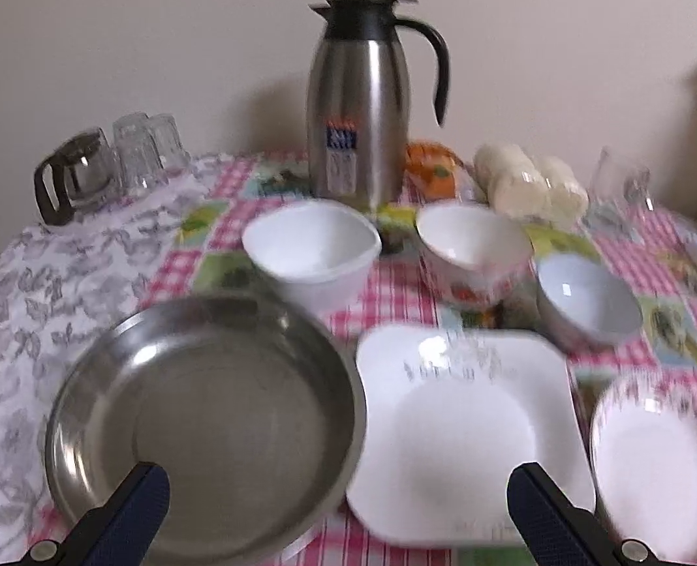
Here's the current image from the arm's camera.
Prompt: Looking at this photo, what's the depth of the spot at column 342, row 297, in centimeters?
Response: About 33.4 centimeters.

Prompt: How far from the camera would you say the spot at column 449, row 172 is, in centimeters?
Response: About 50.1 centimeters.

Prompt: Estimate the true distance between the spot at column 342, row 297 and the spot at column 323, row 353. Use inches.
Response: About 2.4 inches.

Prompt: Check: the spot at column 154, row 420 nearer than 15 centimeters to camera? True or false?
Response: False.

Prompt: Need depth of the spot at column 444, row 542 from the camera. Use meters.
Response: About 0.181 meters.

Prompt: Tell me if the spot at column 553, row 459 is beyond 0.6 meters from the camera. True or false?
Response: False.

